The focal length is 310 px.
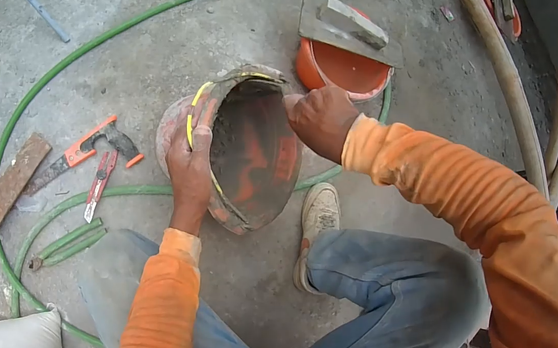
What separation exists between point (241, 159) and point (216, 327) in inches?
14.77

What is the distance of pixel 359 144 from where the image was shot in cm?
35.2

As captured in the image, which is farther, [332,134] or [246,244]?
[246,244]

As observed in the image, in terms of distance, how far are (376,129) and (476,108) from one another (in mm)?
1051

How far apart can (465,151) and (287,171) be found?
16.24 inches

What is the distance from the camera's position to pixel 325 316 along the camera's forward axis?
81.3 cm

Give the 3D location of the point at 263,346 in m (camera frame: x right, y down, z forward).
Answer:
(-0.033, 0.457, 0.745)

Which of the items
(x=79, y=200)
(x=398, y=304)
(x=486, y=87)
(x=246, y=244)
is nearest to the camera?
(x=398, y=304)

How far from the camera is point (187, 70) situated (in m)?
0.709

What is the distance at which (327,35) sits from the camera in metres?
0.642

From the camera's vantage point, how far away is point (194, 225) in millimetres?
412

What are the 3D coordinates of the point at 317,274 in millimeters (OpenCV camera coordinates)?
(88, 218, 660)

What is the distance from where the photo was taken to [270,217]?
1.953ft

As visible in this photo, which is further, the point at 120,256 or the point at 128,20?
the point at 128,20

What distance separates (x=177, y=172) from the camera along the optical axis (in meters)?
0.412

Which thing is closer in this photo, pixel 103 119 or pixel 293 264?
pixel 103 119

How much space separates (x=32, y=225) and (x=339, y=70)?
2.625 ft

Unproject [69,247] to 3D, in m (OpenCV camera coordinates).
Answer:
(-0.467, 0.160, 0.575)

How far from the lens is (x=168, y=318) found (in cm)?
33.3

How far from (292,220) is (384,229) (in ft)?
0.936

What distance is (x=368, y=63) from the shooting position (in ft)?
2.346

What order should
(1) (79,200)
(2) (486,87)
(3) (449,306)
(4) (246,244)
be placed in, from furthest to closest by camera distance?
(2) (486,87) → (4) (246,244) → (1) (79,200) → (3) (449,306)

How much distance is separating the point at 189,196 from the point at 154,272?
0.112 metres
